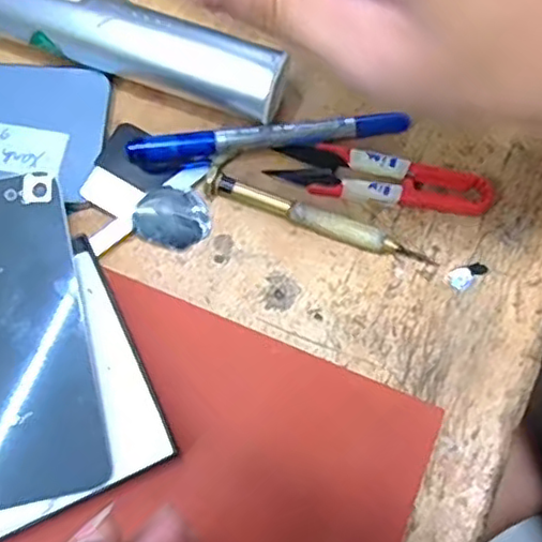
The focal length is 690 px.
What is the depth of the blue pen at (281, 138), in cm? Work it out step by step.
Edge pixels: (128, 159), (406, 115)
Real size parallel to the image plane ≈ 13.0 cm
Size in the image = √((406 − 128)² + (159 − 115)²) = 281 px
Distance = focal length × real size / size in the image = 690 × 13.0 / 281 = 31.9 cm
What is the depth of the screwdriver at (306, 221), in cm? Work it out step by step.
Edge pixels: (208, 178), (433, 264)
Real size parallel to the image plane ≈ 10.9 cm
Size in the image = √((433 − 208)² + (264 − 178)²) = 241 px
Distance = focal length × real size / size in the image = 690 × 10.9 / 241 = 31.2 cm
